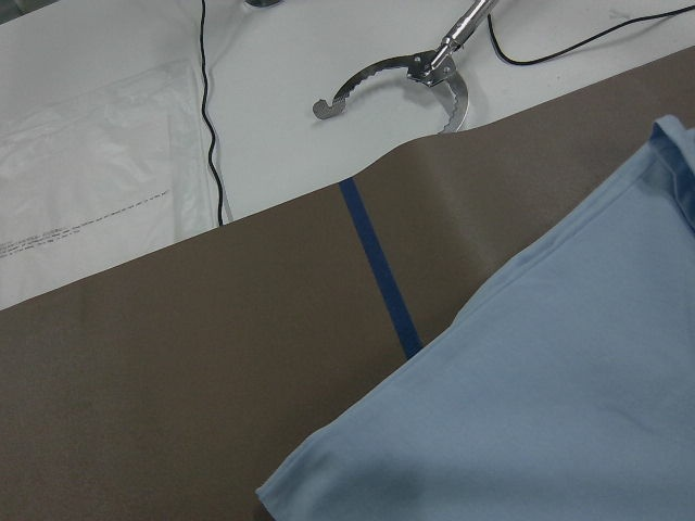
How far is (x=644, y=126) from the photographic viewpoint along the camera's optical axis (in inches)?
12.20

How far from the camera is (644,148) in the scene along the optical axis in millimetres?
293

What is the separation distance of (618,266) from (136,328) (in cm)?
28.2

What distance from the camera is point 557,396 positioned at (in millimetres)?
240

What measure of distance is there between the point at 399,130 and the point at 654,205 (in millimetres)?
270

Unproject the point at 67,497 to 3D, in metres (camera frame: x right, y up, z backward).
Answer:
(-0.150, -0.125, -0.268)

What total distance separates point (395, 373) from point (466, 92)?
0.338m

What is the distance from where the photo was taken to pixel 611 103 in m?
0.324

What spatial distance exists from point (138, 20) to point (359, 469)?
72.1cm

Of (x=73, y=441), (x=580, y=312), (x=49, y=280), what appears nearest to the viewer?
(x=580, y=312)

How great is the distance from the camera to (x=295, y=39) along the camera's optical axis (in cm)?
61.3

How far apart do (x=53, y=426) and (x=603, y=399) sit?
0.297 metres

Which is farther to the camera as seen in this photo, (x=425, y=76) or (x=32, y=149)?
(x=32, y=149)

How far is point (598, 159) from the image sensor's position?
30.5cm

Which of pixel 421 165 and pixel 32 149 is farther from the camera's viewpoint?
pixel 32 149

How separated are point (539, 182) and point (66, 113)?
59.2 centimetres

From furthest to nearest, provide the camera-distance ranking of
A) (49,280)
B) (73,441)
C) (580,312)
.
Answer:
1. (49,280)
2. (73,441)
3. (580,312)

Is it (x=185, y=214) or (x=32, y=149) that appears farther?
(x=32, y=149)

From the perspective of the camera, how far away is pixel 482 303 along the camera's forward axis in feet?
0.857

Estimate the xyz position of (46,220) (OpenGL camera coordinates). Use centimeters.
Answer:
(-32.5, 4.6, -54.3)

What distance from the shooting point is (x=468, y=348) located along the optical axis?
25.2 cm

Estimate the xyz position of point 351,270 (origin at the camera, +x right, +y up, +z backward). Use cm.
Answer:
(0.2, -0.4, -30.3)

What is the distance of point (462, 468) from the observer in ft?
0.749
